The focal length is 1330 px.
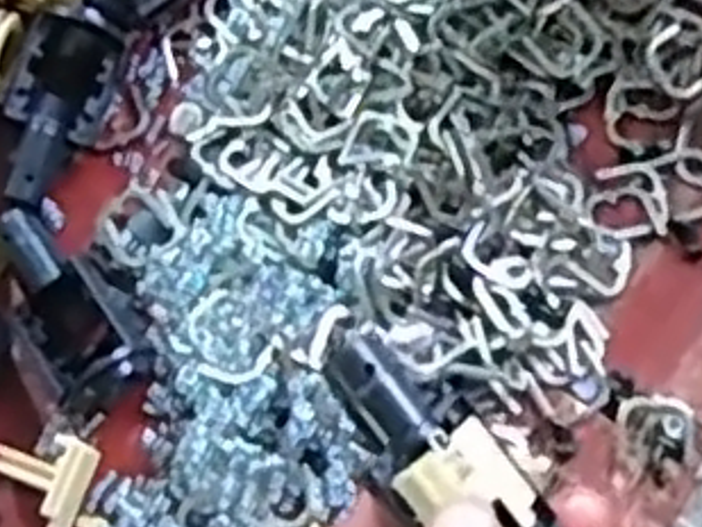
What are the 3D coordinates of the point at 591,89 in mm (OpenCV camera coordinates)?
(63, -46, 357)

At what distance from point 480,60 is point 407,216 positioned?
4.6 cm

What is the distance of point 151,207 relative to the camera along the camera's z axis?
1.141 ft

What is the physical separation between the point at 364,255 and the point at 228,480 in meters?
0.065

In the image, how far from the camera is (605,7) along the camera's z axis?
1.184ft

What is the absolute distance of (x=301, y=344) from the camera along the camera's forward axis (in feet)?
1.089

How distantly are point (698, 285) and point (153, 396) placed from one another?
0.459ft

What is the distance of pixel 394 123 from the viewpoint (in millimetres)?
344

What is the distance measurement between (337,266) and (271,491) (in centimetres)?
5.7

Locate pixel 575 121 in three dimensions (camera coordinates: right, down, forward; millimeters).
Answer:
(59, -38, 357)

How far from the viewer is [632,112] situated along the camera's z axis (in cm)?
35.6

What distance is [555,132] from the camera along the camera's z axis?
355 mm

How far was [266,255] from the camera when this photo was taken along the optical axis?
0.338m

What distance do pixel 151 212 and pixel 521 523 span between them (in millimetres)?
144

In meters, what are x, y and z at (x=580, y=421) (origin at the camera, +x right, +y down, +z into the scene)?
(0.056, 0.039, 0.335)

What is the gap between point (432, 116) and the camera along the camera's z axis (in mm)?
346

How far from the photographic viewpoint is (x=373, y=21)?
1.148 ft

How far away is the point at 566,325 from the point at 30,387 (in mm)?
136
